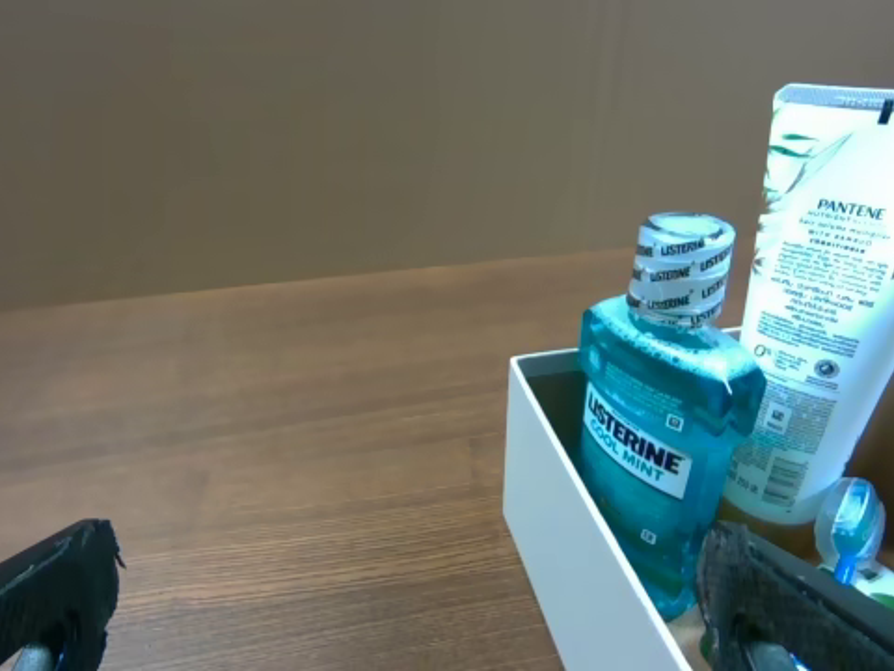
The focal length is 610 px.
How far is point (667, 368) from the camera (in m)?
0.22
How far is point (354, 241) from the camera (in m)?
0.61
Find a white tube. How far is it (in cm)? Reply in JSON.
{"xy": [887, 168], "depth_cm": 21.5}
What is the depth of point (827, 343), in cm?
23.9
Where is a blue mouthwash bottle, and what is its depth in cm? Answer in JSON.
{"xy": [677, 381], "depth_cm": 21.5}
